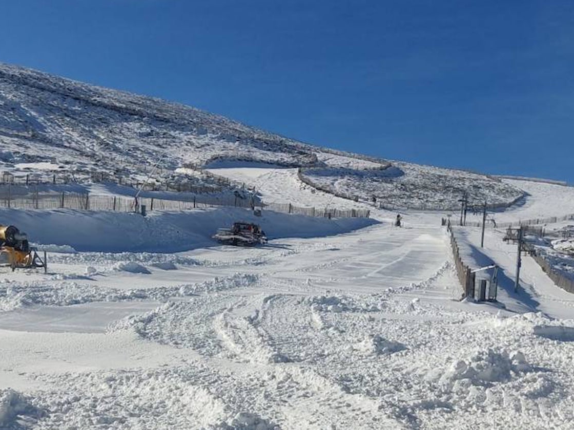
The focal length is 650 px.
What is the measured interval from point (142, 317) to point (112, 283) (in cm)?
663

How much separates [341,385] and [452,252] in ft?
104

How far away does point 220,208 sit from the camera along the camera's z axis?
52008 millimetres

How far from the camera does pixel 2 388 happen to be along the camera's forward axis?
28.5 ft

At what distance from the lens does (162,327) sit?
44.1 feet

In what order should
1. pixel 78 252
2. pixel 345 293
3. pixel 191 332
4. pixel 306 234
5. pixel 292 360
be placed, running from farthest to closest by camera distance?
pixel 306 234, pixel 78 252, pixel 345 293, pixel 191 332, pixel 292 360

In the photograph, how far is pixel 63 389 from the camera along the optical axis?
8.86 m

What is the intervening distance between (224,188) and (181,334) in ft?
199

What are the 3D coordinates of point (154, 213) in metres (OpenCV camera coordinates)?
(-8.70, -0.12, 42.53)

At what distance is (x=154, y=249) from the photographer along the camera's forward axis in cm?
3549

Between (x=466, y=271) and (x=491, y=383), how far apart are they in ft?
41.9

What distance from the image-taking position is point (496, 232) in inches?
2666

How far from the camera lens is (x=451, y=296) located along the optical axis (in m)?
22.0

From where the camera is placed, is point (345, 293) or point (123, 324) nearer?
point (123, 324)

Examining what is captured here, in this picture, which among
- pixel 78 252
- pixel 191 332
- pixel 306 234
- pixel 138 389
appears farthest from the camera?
pixel 306 234

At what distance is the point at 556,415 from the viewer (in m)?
8.40

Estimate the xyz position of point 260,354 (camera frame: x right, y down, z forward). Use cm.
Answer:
(-45, 239, 1113)

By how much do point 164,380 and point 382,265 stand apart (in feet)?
80.1

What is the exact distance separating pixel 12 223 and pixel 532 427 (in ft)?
99.4

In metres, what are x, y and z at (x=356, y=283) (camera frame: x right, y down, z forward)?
(2.72, 2.68, 25.22)

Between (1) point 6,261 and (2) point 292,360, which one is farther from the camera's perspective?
(1) point 6,261

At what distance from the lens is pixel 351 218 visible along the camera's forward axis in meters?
67.0

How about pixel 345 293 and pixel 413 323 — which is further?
pixel 345 293
